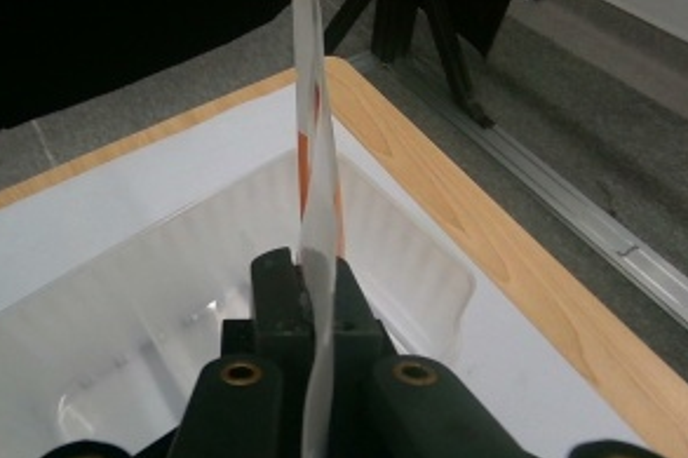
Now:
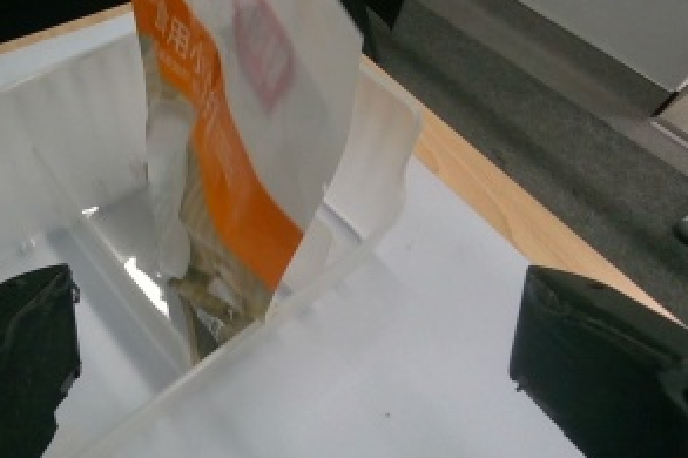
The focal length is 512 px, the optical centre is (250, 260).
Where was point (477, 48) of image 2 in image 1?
[583, 68]
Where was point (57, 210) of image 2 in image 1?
[149, 329]
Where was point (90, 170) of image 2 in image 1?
[177, 296]
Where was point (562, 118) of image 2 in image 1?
[683, 144]
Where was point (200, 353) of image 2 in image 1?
out of view
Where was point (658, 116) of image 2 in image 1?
out of view
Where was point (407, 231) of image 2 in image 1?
[468, 354]
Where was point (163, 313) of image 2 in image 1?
hidden
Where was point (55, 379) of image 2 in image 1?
on the gripper
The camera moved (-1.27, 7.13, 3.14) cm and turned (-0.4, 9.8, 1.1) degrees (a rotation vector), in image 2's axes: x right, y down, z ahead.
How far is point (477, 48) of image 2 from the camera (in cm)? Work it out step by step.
Same point in image 1: (583, 68)
Lens distortion: small
With the camera's turn undone = (583, 68) rotated by (0.4, -9.8, -1.1) degrees = (467, 76)
Shift in y = 76 - 48 = 28 px
Pixels from centre = 76 - 260 = -184 px
Depth = (focal length · move down - pixels from centre · move ahead) / shift = (512 · 7.13 - (-184) · 3.14) / 28 = (3650.56 - (-577.76)) / 28 = 4228.32 / 28 = 151.0 cm
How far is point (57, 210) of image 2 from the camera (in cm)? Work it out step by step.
Same point in image 1: (149, 329)
Lens distortion: small
With the camera's turn undone = (149, 329) rotated by (0.4, -9.8, -1.1) degrees = (55, 332)
Shift in y = 332 - 210 = 122 px
Pixels from centre = 332 - 260 = 72 px
Depth = (focal length · move down - pixels from centre · move ahead) / shift = (512 · 7.13 - 72 · 3.14) / 122 = (3650.56 - 226.08) / 122 = 3424.48 / 122 = 28.1 cm
